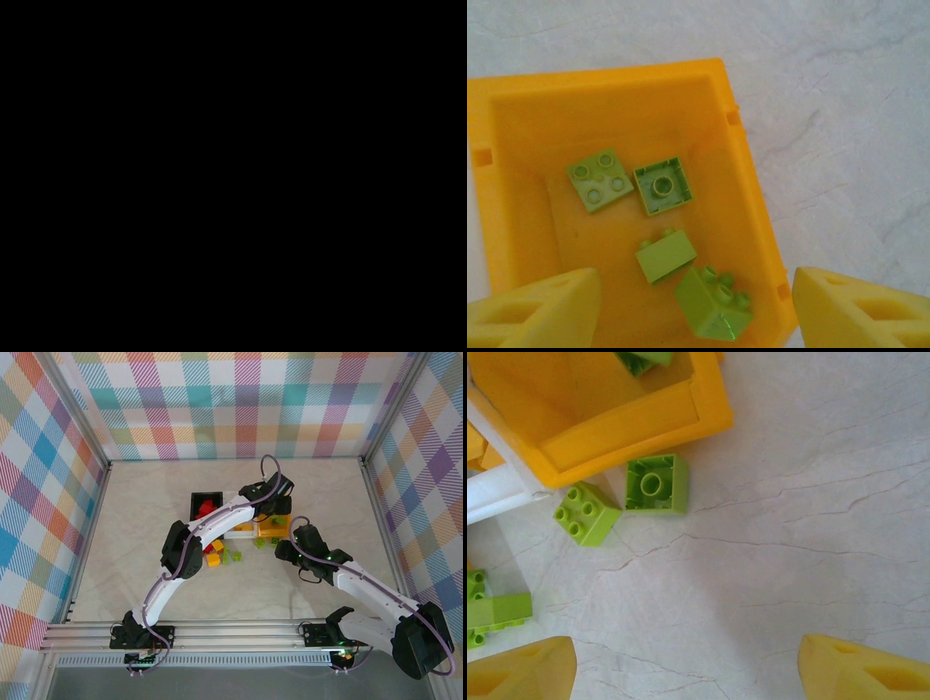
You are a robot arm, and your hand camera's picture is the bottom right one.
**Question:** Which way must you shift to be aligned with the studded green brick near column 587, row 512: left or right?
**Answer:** left

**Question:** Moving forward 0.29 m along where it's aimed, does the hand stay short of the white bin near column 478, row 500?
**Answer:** no

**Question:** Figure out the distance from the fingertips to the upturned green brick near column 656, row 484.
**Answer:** 0.112 m

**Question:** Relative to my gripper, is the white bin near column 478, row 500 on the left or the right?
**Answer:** left

